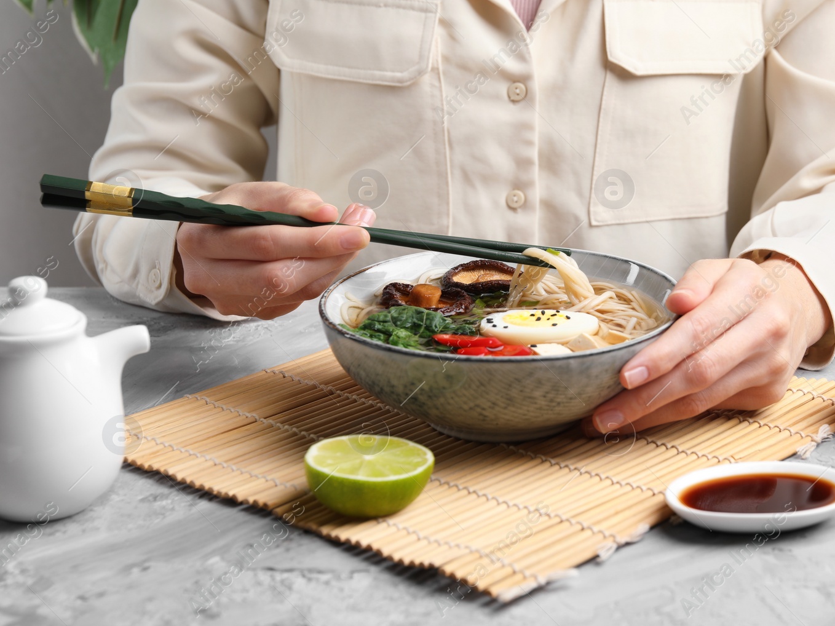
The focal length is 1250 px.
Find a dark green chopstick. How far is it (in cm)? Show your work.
Position in the image: (249, 217)
Edge pixels: (40, 186), (568, 252)
Apparent size = √((568 - 40)² + (252 - 186)²) = 532 px
True size ≈ 26.5 cm
Depth = focal length × true size / apparent size = 1250 × 26.5 / 532 = 62.3 cm
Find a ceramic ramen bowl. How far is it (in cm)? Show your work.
Position in the image: (484, 377)
Edge pixels: (337, 356), (664, 330)
Apparent size = √((664 - 337)² + (356 - 330)²) = 328 px
True size ≈ 15.2 cm
Depth = focal length × true size / apparent size = 1250 × 15.2 / 328 = 57.9 cm
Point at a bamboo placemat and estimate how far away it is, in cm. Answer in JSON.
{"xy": [468, 486], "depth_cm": 57.9}
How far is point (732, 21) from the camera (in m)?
0.852
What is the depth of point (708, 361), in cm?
60.6
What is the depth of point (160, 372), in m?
0.710
